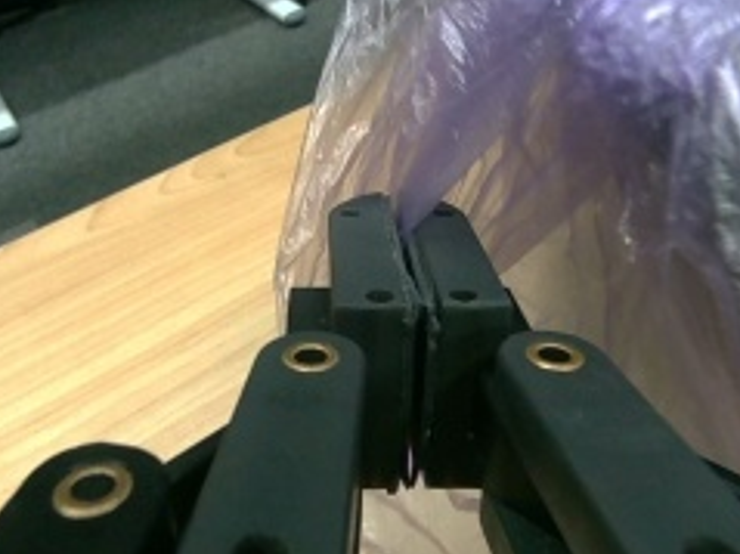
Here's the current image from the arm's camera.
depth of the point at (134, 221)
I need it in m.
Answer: 0.336 metres or so.
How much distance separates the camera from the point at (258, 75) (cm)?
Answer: I'd estimate 156.6 centimetres.
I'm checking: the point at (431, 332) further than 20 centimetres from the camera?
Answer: Nope
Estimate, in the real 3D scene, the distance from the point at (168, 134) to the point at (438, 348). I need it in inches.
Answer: ~57.0 inches
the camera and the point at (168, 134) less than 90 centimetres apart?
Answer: Nope
